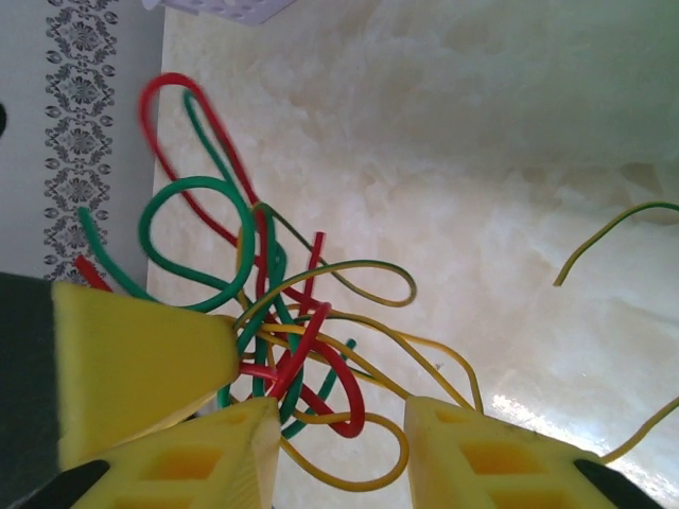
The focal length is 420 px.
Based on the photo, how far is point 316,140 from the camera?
0.900 feet

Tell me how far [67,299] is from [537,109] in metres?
0.17

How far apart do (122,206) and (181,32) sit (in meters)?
0.24

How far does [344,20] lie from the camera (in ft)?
0.83

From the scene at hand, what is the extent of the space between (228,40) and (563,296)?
1.115 feet

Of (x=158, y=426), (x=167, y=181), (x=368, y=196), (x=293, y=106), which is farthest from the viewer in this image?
(x=167, y=181)

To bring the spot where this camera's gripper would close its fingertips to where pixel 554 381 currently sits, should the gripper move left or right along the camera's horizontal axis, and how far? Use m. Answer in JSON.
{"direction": "right", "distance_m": 0.086}

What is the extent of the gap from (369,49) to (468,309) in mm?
156

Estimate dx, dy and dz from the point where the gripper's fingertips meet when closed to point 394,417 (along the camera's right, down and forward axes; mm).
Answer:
(30, 52, 138)

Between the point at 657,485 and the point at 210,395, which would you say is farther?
the point at 657,485

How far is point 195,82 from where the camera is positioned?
1.356 feet

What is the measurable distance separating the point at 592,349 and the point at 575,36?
0.12 meters

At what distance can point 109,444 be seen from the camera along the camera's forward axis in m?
0.08

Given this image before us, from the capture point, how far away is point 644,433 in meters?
0.14

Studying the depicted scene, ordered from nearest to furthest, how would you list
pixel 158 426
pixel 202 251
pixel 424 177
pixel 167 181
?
pixel 158 426 → pixel 424 177 → pixel 202 251 → pixel 167 181

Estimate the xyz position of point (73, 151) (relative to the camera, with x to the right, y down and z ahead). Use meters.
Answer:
(-0.324, -0.132, 0.504)

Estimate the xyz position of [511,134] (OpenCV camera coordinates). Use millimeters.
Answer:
(73, -53, 177)

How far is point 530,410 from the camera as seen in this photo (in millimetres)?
174

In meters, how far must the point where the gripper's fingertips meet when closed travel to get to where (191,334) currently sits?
0.04

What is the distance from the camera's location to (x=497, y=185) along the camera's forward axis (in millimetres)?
183

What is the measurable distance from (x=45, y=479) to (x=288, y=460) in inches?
10.37

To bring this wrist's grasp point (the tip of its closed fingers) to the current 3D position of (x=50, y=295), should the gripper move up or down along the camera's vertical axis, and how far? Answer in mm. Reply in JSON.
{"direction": "up", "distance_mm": 28}

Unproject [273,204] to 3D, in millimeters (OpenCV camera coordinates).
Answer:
(-50, -41, 315)

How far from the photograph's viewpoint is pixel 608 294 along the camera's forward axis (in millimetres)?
152

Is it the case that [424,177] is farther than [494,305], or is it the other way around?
[424,177]

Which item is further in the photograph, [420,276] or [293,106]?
[293,106]

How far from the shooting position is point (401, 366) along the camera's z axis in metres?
0.23
